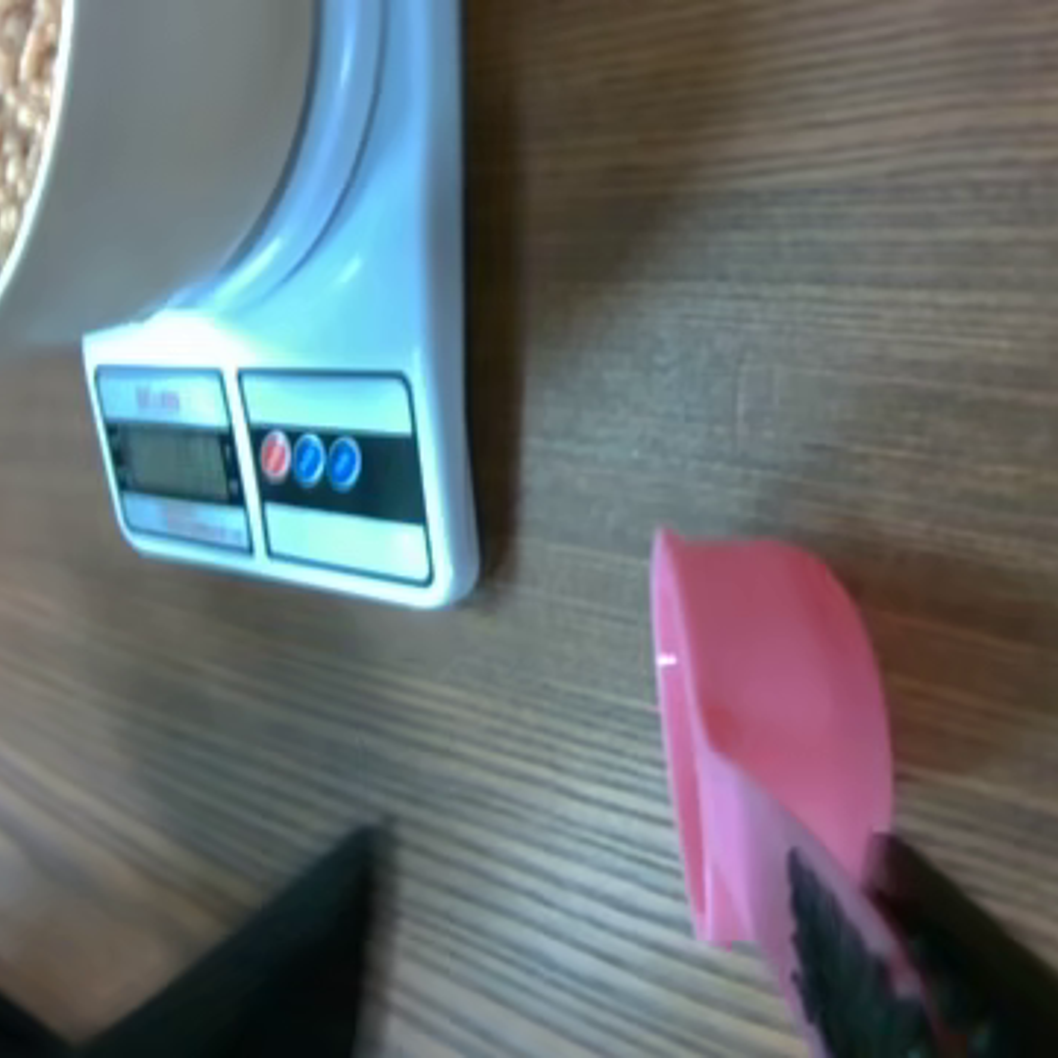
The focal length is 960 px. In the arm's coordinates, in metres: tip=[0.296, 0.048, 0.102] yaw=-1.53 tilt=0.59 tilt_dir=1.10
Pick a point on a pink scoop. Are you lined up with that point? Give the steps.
Pink scoop: pixel (786, 636)
Where the gripper would land: (873, 667)
Error right in the image ≈ -0.013 m
Error up in the image ≈ 0.006 m
Image right, in the arm's axes = (cos(yaw), sin(yaw)) = (cos(-1.53), sin(-1.53)) = (0.041, -0.999)
Image up, in the arm's axes = (-sin(yaw), cos(yaw)) = (0.999, 0.041)
Move = error right * image right + error up * image up = -0.013 * (0.041, -0.999) + 0.006 * (0.999, 0.041) = (0.005, 0.013) m
New position = tip + move = (0.296, 0.048) + (0.005, 0.013) = (0.301, 0.061) m
Length of the move = sqrt(0.005^2 + 0.013^2) = 0.014 m
Lined up (within 0.02 m)? 0.014 < 0.02, so yes
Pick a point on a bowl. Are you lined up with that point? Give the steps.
Bowl: pixel (183, 72)
Where the gripper would land: (873, 667)
Error right in the image ≈ -0.115 m
Error up in the image ≈ 0.104 m
Image right, in the arm's axes = (cos(yaw), sin(yaw)) = (cos(-1.53), sin(-1.53)) = (0.041, -0.999)
Image up, in the arm's axes = (-sin(yaw), cos(yaw)) = (0.999, 0.041)
Move = error right * image right + error up * image up = -0.115 * (0.041, -0.999) + 0.104 * (0.999, 0.041) = (0.099, 0.119) m
New position = tip + move = (0.296, 0.048) + (0.099, 0.119) = (0.395, 0.167) m
Length of the move = sqrt(0.099^2 + 0.119^2) = 0.155 m
Lined up (within 0.02 m)? 0.155 >= 0.02, so no
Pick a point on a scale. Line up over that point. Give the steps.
Scale: pixel (274, 395)
Where the gripper would land: (873, 667)
Error right in the image ≈ -0.170 m
Error up in the image ≈ 0.045 m
Image right, in the arm's axes = (cos(yaw), sin(yaw)) = (cos(-1.53), sin(-1.53)) = (0.041, -0.999)
Image up, in the arm's axes = (-sin(yaw), cos(yaw)) = (0.999, 0.041)
Move = error right * image right + error up * image up = -0.170 * (0.041, -0.999) + 0.045 * (0.999, 0.041) = (0.038, 0.172) m
New position = tip + move = (0.296, 0.048) + (0.038, 0.172) = (0.334, 0.220) m
Length of the move = sqrt(0.038^2 + 0.172^2) = 0.176 m
Lined up to begin with (within 0.02 m)? 0.176 >= 0.02, so no
